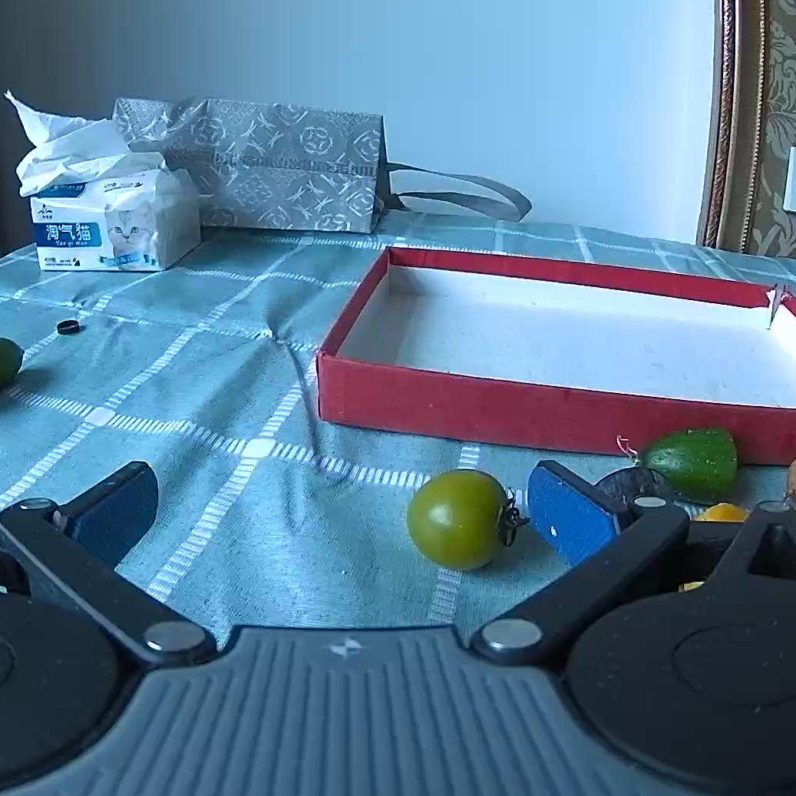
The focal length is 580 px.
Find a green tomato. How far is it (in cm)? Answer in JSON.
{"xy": [459, 517], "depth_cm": 17.3}
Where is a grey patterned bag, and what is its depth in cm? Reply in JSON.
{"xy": [275, 163], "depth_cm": 54.8}
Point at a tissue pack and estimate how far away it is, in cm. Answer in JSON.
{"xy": [117, 228], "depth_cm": 44.6}
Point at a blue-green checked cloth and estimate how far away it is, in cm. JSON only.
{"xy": [213, 370], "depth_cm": 31.1}
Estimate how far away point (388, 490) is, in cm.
22.5
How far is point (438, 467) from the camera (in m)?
0.24
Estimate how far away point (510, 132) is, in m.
0.75
